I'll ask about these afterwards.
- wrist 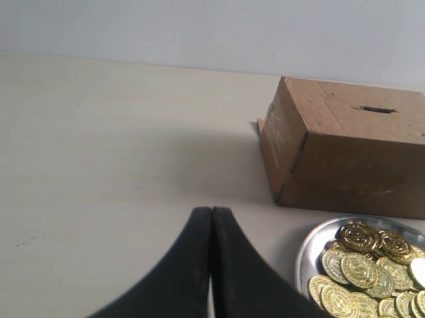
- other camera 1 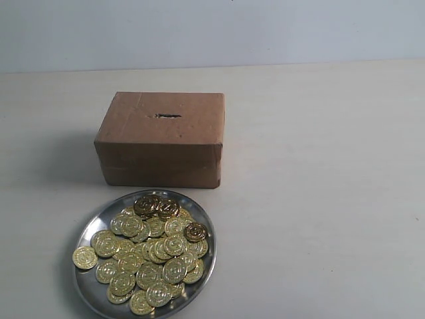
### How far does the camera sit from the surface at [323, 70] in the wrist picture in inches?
approx. 27.9 inches

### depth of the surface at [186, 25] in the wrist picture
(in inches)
approx. 24.7 inches

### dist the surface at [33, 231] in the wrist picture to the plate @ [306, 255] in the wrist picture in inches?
approx. 10.3 inches

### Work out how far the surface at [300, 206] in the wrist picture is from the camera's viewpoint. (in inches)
approx. 14.9 inches

